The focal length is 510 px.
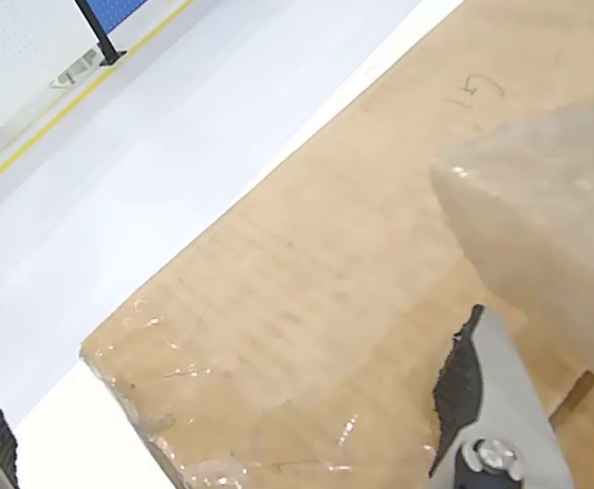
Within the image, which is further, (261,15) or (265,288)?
(261,15)

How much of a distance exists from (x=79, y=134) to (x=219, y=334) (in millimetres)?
2642

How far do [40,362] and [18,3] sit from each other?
80.12 inches

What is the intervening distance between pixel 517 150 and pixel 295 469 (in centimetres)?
9.8

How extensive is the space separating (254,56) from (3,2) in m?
1.324

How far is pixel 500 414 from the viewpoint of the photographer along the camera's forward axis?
0.299 ft

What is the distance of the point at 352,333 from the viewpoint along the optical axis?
0.408 ft

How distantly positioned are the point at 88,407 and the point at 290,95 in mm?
1882

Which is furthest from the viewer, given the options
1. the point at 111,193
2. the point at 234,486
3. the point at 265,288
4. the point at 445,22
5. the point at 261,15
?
the point at 261,15

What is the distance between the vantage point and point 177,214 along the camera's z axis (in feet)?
5.850

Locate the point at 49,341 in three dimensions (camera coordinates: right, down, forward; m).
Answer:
(-0.790, 0.307, 1.509)

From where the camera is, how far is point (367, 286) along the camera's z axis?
13.3 cm

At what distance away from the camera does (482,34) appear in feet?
0.698

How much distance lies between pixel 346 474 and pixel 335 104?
45.8cm

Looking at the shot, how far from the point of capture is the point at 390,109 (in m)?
0.182

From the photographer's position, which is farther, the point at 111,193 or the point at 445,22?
the point at 111,193

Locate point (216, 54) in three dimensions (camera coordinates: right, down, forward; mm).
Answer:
(-401, -941, 2577)

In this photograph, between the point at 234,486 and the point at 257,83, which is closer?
the point at 234,486

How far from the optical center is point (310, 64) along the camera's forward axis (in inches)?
86.77

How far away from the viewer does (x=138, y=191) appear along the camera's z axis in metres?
1.953

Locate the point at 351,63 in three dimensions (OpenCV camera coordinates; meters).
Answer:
(0.205, -0.698, 2.100)

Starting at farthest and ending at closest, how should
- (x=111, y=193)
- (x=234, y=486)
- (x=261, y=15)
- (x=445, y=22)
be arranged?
(x=261, y=15)
(x=111, y=193)
(x=445, y=22)
(x=234, y=486)

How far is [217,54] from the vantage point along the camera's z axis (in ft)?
8.426
